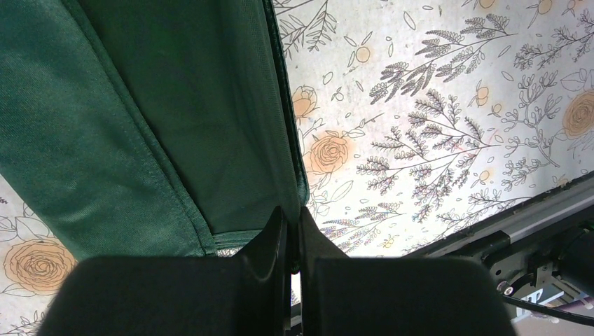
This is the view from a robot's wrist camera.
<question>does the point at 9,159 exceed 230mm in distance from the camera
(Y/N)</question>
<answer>N</answer>
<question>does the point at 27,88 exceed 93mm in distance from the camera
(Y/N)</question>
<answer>Y</answer>
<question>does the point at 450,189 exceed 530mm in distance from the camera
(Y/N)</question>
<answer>N</answer>
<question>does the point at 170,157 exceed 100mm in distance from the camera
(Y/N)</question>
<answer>Y</answer>
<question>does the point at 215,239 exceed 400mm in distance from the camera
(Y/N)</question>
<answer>N</answer>
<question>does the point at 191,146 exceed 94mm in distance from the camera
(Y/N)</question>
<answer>Y</answer>
